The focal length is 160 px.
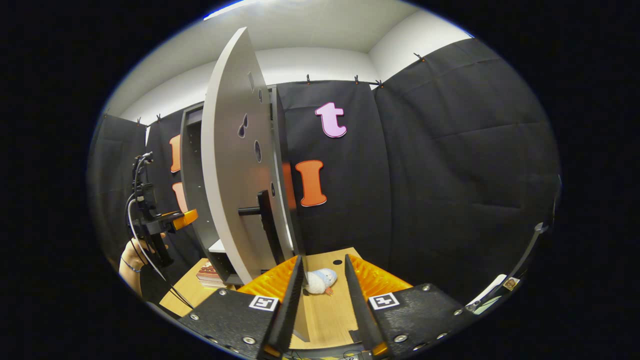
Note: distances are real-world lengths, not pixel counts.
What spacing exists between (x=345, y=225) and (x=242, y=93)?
999 millimetres

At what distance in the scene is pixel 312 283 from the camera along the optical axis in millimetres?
547

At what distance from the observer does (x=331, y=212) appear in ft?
3.300

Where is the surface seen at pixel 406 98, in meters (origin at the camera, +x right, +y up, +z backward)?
(0.529, 0.600, -0.769)

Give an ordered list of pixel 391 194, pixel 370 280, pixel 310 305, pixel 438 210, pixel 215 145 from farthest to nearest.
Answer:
pixel 391 194 > pixel 438 210 > pixel 310 305 > pixel 215 145 > pixel 370 280

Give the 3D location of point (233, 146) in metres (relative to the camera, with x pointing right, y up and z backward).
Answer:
(-0.098, 0.048, -0.157)

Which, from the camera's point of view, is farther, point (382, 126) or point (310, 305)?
point (382, 126)

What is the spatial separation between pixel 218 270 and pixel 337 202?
800 mm

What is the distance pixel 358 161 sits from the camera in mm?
1008

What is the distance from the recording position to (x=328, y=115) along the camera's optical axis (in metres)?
0.973

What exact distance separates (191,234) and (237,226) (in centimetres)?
124.5

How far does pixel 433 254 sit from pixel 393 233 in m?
0.387

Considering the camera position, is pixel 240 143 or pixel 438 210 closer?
pixel 240 143

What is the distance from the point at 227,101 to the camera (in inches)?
5.21

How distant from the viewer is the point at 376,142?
1.017m

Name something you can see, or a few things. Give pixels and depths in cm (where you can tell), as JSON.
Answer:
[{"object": "small white plush toy", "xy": [320, 281], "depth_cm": 55.4}, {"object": "wooden table", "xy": [330, 312]}, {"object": "door", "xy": [230, 165], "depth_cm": 14.6}]

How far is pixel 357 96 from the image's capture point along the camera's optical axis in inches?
39.54

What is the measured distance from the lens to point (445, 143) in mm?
597
